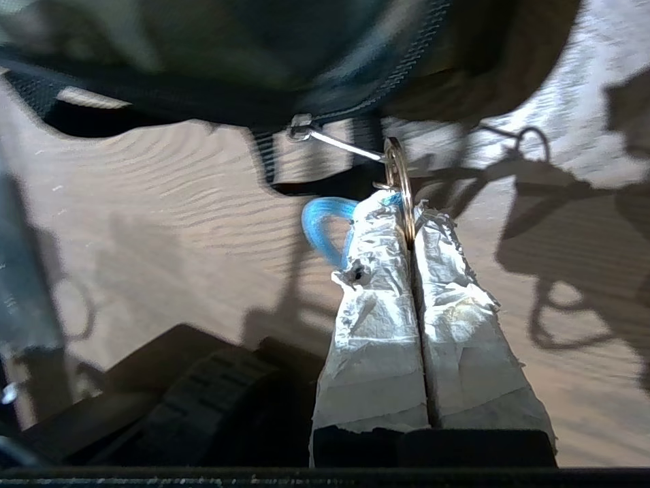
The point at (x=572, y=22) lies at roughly 22.4 centimetres from the camera.
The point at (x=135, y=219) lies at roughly 45.0 centimetres from the camera.
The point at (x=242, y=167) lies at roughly 36.4 centimetres from the camera.
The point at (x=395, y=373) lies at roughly 7.5 centimetres from the camera.
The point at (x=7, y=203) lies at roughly 53.3 centimetres from the camera.
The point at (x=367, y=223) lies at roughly 10.8 centimetres from the camera.
